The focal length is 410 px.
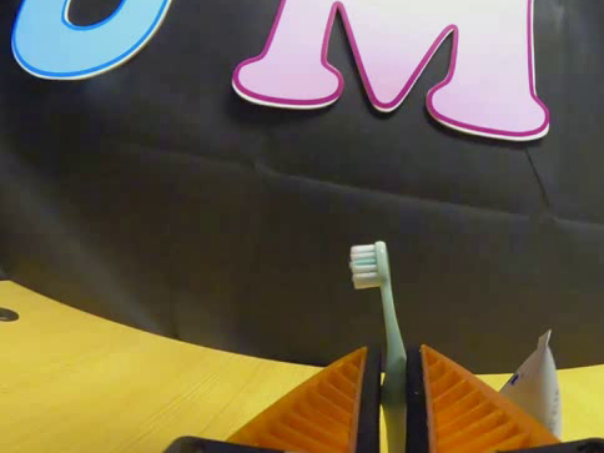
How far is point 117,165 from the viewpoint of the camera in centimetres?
45.7

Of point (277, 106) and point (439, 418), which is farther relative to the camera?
point (277, 106)

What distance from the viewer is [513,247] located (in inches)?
15.92

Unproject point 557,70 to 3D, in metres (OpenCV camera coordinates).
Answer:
(0.295, -0.207, 0.366)

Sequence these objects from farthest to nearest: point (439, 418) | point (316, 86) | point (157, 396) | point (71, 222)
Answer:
point (71, 222), point (316, 86), point (157, 396), point (439, 418)

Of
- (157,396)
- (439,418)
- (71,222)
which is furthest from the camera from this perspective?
(71,222)

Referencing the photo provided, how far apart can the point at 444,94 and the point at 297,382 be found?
406 millimetres

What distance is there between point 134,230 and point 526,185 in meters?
0.472

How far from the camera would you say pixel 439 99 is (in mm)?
389

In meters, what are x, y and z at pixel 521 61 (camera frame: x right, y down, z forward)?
(0.244, -0.212, 0.367)

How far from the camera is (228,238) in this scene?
45.6 centimetres

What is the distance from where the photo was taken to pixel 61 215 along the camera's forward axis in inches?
19.42

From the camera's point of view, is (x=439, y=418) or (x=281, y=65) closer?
(x=439, y=418)

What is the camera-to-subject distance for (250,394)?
15.38 inches

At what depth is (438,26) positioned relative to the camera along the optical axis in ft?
1.229

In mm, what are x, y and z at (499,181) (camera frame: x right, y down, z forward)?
(214, -53, 394)

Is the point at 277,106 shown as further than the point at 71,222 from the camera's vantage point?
No

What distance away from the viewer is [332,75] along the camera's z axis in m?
0.399

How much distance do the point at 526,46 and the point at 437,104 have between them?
0.143m

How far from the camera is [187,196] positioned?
0.451 meters

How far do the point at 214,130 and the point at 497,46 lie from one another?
34.1cm

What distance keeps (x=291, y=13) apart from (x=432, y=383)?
0.434 metres
